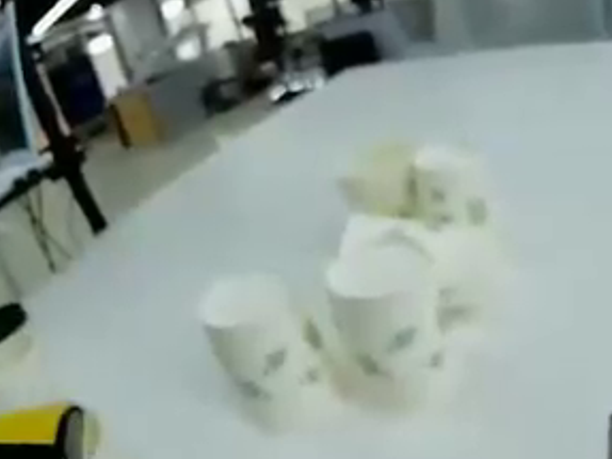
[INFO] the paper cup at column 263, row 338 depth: 9 inches.
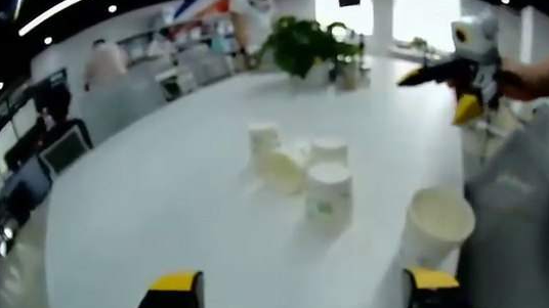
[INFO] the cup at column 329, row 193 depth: 10 inches.
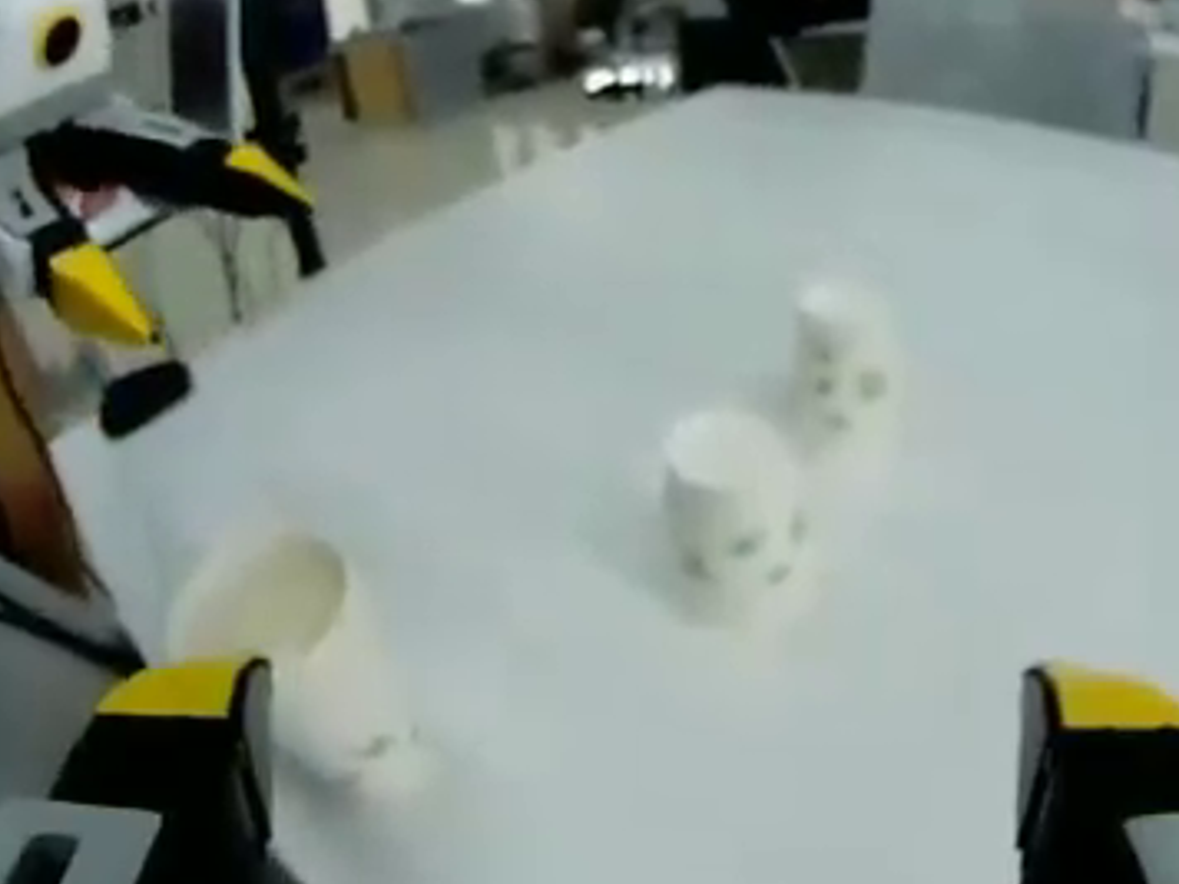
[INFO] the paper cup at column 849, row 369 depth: 14 inches.
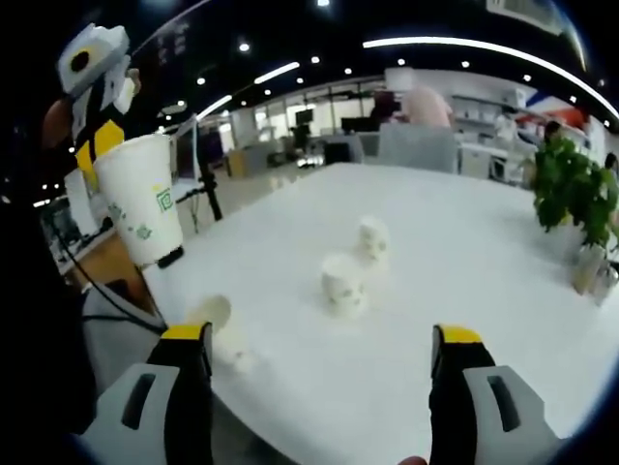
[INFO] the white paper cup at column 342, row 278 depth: 10 inches.
